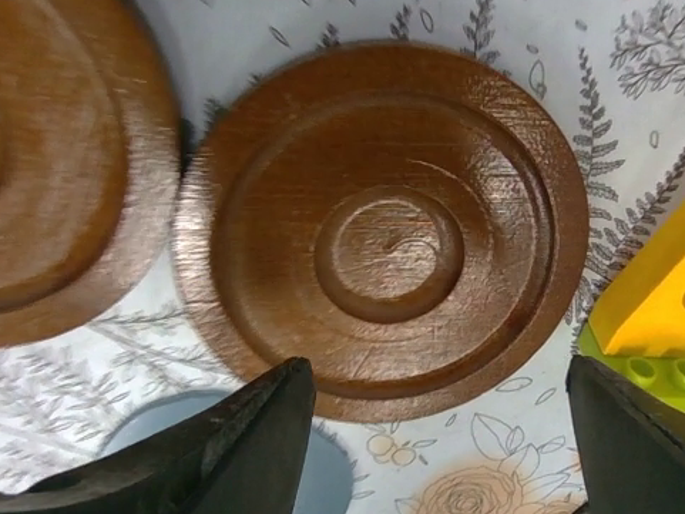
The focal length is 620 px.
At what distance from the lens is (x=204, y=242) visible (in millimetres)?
161

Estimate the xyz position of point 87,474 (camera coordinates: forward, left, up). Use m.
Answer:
(0.084, 0.032, -0.028)

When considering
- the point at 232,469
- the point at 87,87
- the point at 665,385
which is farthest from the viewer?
the point at 665,385

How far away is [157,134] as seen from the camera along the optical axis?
0.147 m

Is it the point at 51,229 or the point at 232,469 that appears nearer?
the point at 232,469

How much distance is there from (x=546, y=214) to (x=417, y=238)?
35 millimetres

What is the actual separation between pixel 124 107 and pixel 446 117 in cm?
7.2

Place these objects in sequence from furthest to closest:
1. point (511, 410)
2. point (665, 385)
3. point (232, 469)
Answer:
point (511, 410), point (665, 385), point (232, 469)

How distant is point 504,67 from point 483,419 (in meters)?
0.116

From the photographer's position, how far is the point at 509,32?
0.491ft

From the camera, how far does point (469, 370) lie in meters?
0.182

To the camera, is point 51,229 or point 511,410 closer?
point 51,229

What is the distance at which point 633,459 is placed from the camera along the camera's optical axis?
0.287ft

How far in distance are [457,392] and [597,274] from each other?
57mm

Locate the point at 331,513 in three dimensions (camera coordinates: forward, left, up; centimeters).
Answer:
(21.7, 0.4, -9.1)

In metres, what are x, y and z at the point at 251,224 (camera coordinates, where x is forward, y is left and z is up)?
(0.159, 0.022, 0.008)

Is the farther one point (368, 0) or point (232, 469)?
point (368, 0)

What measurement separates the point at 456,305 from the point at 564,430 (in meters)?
0.076

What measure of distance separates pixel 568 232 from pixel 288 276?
77mm

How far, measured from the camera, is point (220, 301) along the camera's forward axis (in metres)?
0.168

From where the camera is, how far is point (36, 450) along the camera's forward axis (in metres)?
0.199

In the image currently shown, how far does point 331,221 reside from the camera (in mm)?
162

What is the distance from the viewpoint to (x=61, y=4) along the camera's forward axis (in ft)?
0.444
